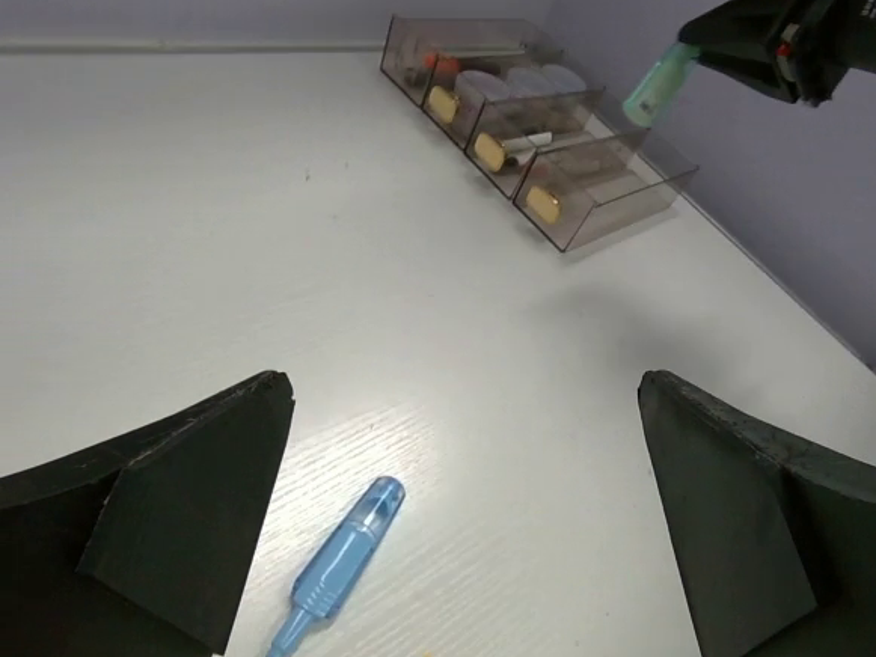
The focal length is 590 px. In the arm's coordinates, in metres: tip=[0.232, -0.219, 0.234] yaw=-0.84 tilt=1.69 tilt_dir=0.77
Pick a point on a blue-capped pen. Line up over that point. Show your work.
Blue-capped pen: pixel (326, 580)
Spot straight below the gripper: (322, 643)
Gap right in the picture ≈ -0.004 m
Gap up in the picture ≈ 0.025 m
Picture right, in the arm's axes = (cos(yaw), sin(yaw)) = (cos(-0.84), sin(-0.84)) = (0.667, -0.745)
Picture up, in the arm's axes = (-sin(yaw), cos(yaw)) = (0.745, 0.667)
Move = gap right · picture right + gap up · picture up = -0.004 · (0.667, -0.745) + 0.025 · (0.745, 0.667) = (0.016, 0.020) m
Goal = tip + move = (0.232, -0.219) + (0.016, 0.020) = (0.248, -0.199) m
Length of the move = √(0.016² + 0.020²) = 0.026 m
Lined up before the move (within 0.02 m)? 0.026 ≥ 0.02, so no
